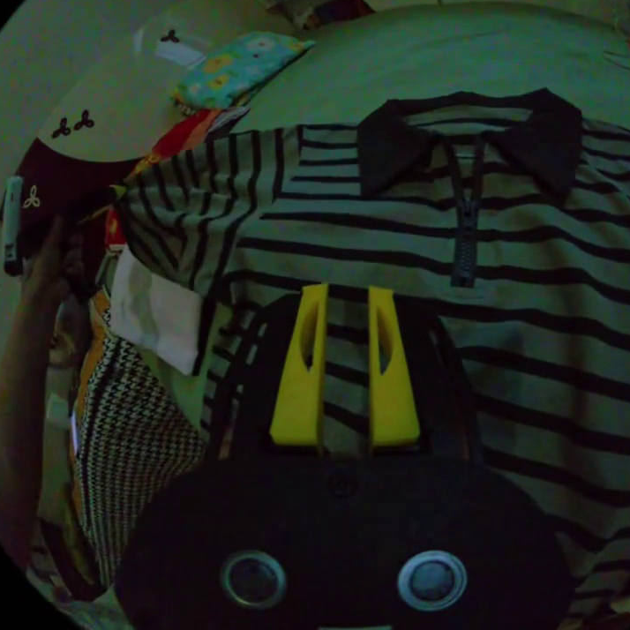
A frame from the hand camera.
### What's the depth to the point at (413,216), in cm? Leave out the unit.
23.8

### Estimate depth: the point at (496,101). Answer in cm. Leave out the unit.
20.7

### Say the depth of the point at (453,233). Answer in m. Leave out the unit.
0.212

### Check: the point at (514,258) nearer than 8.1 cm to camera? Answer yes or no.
No.

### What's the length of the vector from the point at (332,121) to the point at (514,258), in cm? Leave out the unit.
44.1

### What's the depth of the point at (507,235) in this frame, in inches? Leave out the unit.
7.0

